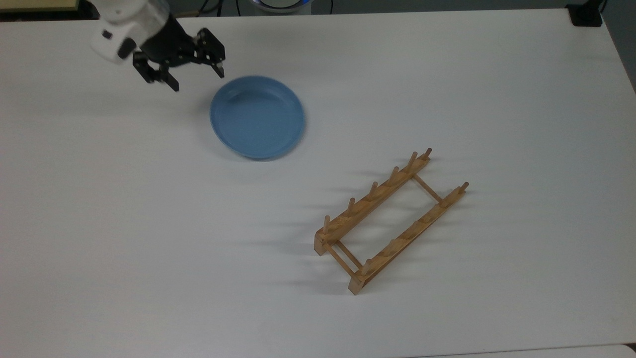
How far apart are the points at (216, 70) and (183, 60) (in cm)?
6.8
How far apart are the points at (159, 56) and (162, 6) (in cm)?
8.4
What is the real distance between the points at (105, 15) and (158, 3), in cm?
7.4
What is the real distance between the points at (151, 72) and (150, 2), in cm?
18.8
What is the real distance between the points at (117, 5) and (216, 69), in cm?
21.9
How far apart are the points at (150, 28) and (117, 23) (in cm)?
4.5
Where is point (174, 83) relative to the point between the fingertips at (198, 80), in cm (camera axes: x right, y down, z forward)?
-4.4, 0.8, -0.6
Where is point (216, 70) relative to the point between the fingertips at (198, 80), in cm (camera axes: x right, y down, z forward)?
4.1, -1.0, -3.1
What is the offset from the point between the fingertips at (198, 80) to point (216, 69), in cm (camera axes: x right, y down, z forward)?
4.2, -1.1, -3.5
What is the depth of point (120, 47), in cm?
63.8
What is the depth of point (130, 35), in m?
0.640
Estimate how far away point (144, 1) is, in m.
0.624
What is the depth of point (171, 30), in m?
0.690
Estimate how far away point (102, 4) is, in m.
0.602
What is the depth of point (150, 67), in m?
0.794
